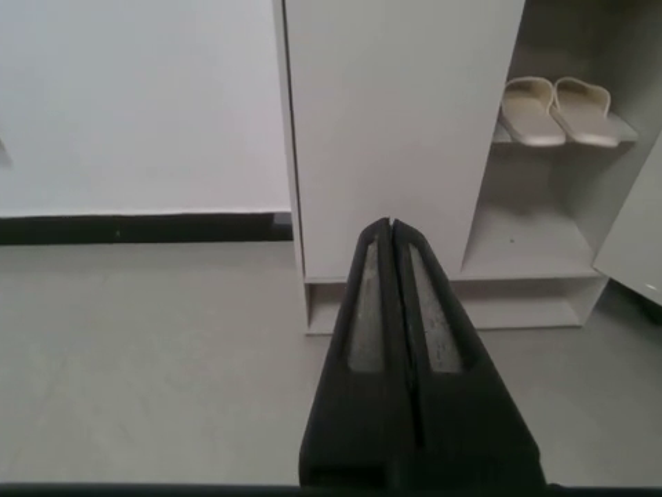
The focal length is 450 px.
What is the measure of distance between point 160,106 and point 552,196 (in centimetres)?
83.3

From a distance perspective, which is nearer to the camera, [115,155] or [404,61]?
[404,61]

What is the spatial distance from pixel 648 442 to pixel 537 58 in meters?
0.717

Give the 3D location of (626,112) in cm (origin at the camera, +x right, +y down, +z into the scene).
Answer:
(49.4, -22.7, 72.4)

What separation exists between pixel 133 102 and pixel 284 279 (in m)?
0.461

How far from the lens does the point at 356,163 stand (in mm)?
630

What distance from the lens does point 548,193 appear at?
972 mm

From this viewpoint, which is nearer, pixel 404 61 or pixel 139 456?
pixel 404 61

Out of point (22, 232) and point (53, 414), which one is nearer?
point (53, 414)

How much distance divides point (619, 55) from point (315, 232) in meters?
0.603

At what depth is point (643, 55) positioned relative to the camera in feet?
2.244

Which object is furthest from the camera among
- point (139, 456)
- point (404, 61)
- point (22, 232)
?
point (22, 232)

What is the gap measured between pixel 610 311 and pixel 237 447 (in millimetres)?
801

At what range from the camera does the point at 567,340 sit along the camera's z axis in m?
0.883

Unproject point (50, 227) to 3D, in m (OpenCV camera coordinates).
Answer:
(-0.638, -0.048, 1.055)

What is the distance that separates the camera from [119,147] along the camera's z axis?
37.11 inches

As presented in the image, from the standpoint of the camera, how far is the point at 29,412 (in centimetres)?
80.0

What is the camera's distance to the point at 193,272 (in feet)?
3.350

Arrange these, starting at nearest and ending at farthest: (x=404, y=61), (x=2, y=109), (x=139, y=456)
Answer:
(x=404, y=61) → (x=139, y=456) → (x=2, y=109)

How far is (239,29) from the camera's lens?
0.804 m

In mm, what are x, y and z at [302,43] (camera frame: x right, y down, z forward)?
(-32, -236, 523)

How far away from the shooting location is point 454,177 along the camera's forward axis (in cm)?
65.5

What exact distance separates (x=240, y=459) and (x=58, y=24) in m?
0.799
